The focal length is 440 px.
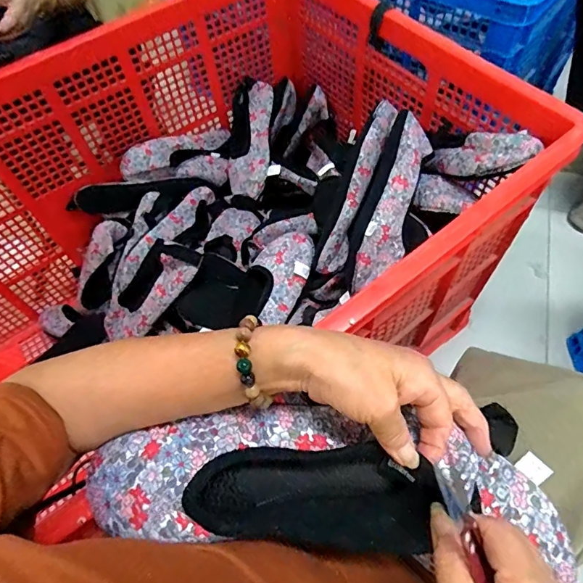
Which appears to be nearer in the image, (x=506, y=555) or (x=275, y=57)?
(x=506, y=555)

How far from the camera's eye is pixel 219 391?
0.957ft

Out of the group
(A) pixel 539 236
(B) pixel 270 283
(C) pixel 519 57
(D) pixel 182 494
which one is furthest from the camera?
(A) pixel 539 236

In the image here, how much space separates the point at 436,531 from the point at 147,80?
0.868 m

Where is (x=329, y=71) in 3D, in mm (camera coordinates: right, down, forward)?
(81, -465, 927)

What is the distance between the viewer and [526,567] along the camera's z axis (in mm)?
221

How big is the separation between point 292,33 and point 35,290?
79.0 cm

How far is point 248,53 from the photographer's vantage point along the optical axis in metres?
0.930

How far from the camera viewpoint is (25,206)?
0.850 meters

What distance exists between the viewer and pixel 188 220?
2.869ft

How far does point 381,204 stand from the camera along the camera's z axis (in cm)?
58.9

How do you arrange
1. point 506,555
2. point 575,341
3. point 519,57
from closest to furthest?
1. point 506,555
2. point 519,57
3. point 575,341

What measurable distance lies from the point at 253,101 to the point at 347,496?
846 millimetres

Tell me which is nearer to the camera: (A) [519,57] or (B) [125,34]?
(B) [125,34]

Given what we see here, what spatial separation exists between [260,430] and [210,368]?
6.0cm

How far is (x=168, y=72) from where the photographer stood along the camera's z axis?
849 millimetres

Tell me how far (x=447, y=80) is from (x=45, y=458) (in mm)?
713

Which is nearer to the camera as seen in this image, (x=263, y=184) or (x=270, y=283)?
(x=270, y=283)

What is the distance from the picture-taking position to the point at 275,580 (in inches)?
9.89

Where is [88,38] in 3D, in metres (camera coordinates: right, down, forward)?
(-0.335, -0.416, 0.725)

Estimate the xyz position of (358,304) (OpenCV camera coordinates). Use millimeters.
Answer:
(67, 13, 434)

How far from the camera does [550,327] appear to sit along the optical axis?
39.65 inches

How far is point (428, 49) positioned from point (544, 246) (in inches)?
26.46
